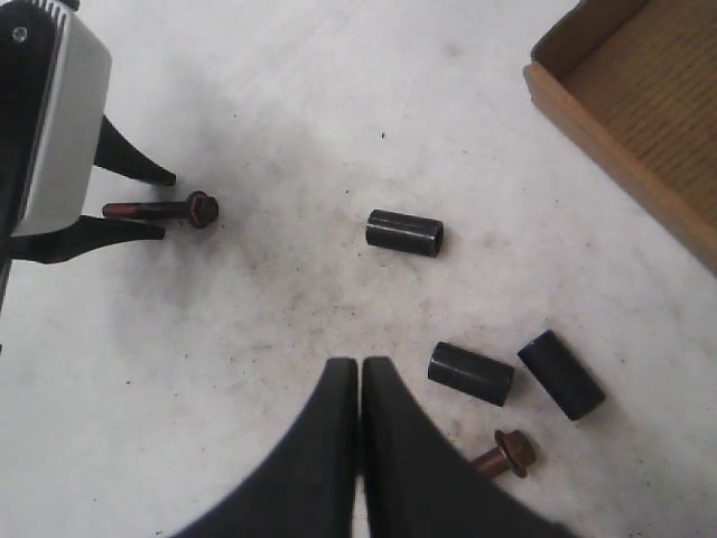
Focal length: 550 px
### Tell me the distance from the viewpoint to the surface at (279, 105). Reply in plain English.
Somewhere near 30.0cm.

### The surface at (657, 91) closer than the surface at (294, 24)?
yes

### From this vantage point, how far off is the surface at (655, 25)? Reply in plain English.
Roughly 24.2cm.

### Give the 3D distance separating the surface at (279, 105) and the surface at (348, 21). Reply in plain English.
I get 5.8cm.

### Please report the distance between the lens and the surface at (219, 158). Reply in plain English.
I'd say 30.7cm.

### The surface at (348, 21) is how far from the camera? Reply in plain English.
Around 29.3cm.

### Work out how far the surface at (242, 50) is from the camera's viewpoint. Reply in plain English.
Close to 31.2cm.

